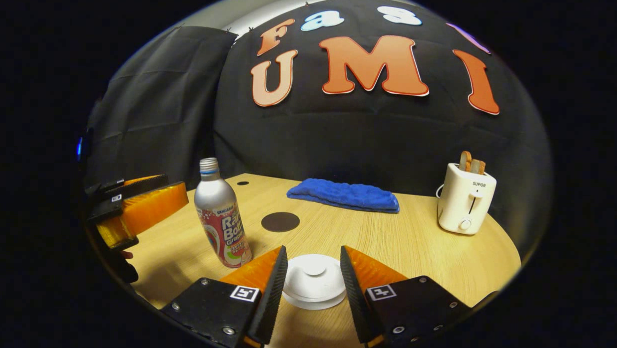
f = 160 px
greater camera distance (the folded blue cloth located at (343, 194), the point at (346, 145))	point at (346, 145)
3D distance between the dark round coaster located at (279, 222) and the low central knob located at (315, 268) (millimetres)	235
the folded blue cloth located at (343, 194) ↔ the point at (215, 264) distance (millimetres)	402
